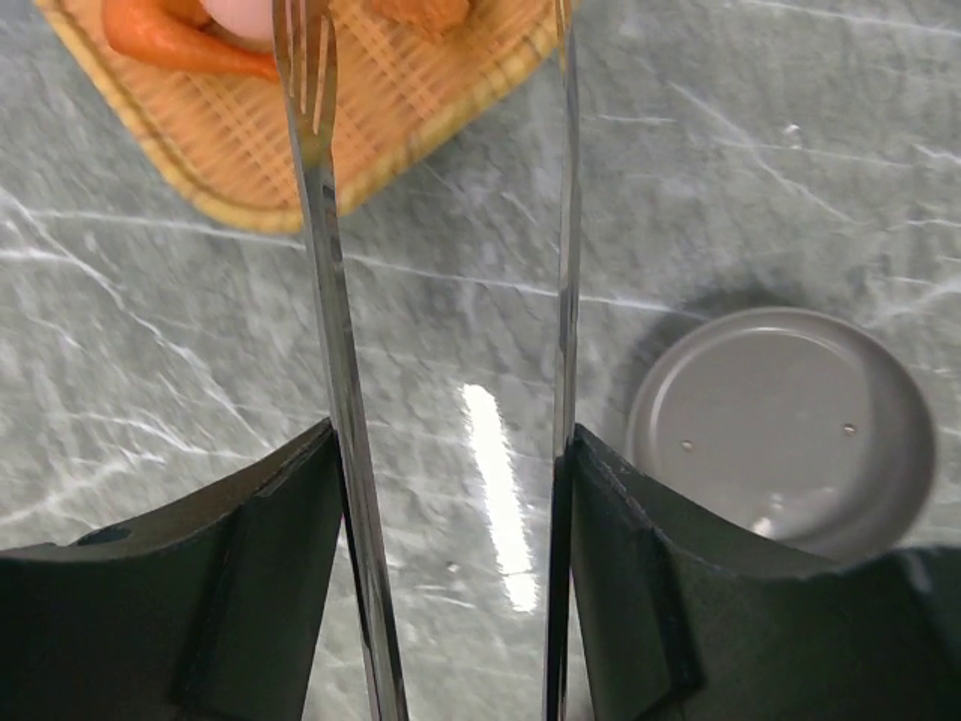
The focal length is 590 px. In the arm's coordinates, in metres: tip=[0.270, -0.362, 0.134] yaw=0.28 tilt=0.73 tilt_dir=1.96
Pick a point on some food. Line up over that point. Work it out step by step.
Food: at (158, 33)
Going straight down, the gripper lands at: (493, 363)
Gap right in the picture ~ -0.127 m
Gap up in the picture ~ 0.131 m
Picture right, in the arm's axes = (cos(yaw), sin(yaw)) = (cos(0.28), sin(0.28)) = (0.961, 0.276)
Picture up, in the arm's axes = (-sin(yaw), cos(yaw)) = (-0.276, 0.961)
Move = gap right * picture right + gap up * picture up = -0.127 * (0.961, 0.276) + 0.131 * (-0.276, 0.961) = (-0.158, 0.091) m
New position = tip + move = (0.270, -0.362) + (-0.158, 0.091) = (0.112, -0.271) m
Distance to move = sqrt((-0.158)**2 + 0.091**2) = 0.182 m
Lined up already (within 0.02 m)? 0.182 >= 0.02, so no
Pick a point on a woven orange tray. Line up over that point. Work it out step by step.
Woven orange tray: at (212, 134)
Going straight down, the gripper lands at: (493, 363)
Gap right in the picture ~ -0.116 m
Gap up in the picture ~ 0.098 m
Picture right, in the arm's axes = (cos(yaw), sin(yaw)) = (cos(0.28), sin(0.28)) = (0.961, 0.276)
Picture up, in the arm's axes = (-sin(yaw), cos(yaw)) = (-0.276, 0.961)
Move = gap right * picture right + gap up * picture up = -0.116 * (0.961, 0.276) + 0.098 * (-0.276, 0.961) = (-0.139, 0.062) m
New position = tip + move = (0.270, -0.362) + (-0.139, 0.062) = (0.131, -0.300) m
Distance to move = sqrt((-0.139)**2 + 0.062**2) = 0.152 m
Lined up already (within 0.02 m)? 0.152 >= 0.02, so no
